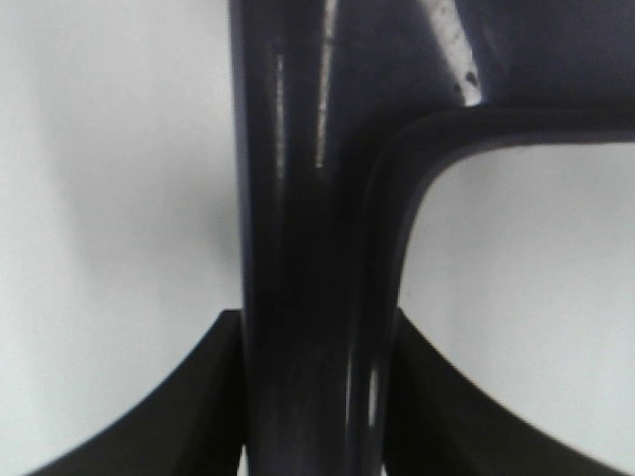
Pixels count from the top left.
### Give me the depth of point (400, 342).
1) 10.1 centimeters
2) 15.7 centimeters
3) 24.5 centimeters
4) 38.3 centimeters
1

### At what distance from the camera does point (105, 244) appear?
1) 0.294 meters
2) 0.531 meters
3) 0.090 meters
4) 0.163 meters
4

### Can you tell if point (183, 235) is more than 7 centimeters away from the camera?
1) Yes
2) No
1

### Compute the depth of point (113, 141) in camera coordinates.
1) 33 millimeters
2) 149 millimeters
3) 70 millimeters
2

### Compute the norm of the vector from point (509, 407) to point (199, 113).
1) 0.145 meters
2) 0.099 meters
1

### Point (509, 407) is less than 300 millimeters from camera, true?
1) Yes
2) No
1

